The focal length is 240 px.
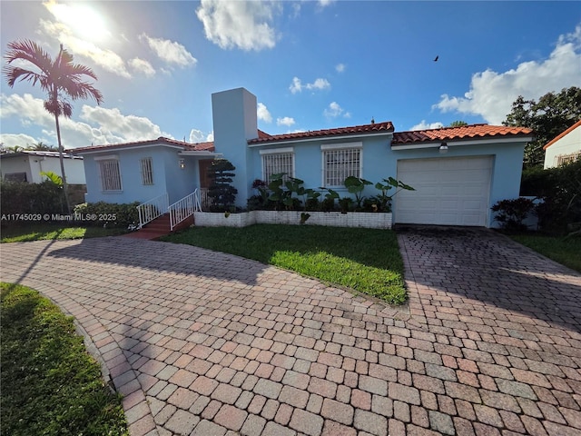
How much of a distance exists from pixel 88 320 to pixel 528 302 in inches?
267

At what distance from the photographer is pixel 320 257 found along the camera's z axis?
19.7 feet

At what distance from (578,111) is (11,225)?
37.3 m

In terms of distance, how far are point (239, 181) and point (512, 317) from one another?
1024 centimetres

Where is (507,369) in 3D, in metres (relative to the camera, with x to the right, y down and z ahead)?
(2.21, 1.54, 2.45)

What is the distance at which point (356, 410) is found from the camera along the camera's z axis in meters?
2.06

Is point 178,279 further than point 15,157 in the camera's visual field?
No

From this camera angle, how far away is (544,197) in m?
7.91

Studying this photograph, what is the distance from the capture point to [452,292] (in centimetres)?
412

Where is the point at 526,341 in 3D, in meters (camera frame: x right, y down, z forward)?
(2.81, 1.46, 2.86)

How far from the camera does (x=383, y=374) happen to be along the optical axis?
7.95 feet

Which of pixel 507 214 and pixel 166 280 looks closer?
pixel 166 280

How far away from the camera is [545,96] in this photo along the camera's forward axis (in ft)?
63.9

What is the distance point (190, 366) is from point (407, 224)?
934 cm

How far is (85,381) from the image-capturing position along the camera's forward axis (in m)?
2.46

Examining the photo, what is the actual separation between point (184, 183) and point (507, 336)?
1281cm

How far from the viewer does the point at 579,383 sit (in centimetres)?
228

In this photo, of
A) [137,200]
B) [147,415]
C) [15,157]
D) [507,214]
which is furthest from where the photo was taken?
[15,157]

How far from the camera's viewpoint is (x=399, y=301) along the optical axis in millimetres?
3820

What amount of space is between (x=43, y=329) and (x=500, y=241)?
10432mm

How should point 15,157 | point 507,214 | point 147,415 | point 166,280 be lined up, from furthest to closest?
point 15,157 > point 507,214 > point 166,280 > point 147,415

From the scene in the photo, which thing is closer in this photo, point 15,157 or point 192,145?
point 192,145

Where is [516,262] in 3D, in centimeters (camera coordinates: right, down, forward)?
(511, 100, 544)
